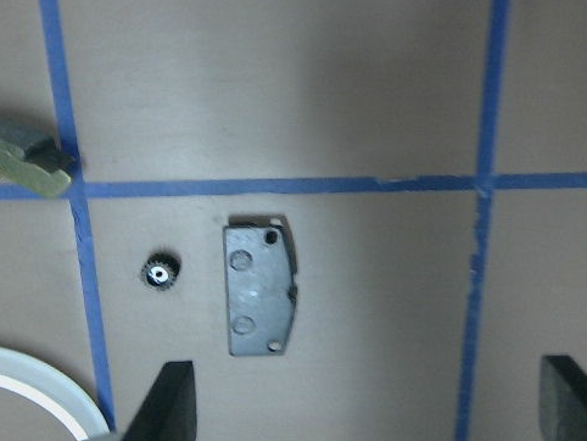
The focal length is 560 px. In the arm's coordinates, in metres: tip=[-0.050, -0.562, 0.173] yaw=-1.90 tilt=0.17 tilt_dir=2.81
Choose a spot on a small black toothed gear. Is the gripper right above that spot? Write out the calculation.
Small black toothed gear: at (161, 268)
Going straight down, the gripper lands at: (340, 181)
Error right in the image: about -0.109 m
Error up in the image: about -0.052 m
Image right, in the arm's axes = (cos(yaw), sin(yaw)) = (cos(-1.90), sin(-1.90)) = (-0.323, -0.946)
Image up, in the arm's axes = (-sin(yaw), cos(yaw)) = (0.946, -0.323)
Move = error right * image right + error up * image up = -0.109 * (-0.323, -0.946) + (-0.052) * (0.946, -0.323) = (-0.014, 0.120) m
New position = tip + move = (-0.050, -0.562) + (-0.014, 0.120) = (-0.064, -0.442) m
Distance to move = sqrt((-0.014)^2 + 0.120^2) = 0.121 m
Lined up (within 0.02 m)? 0.121 >= 0.02, so no
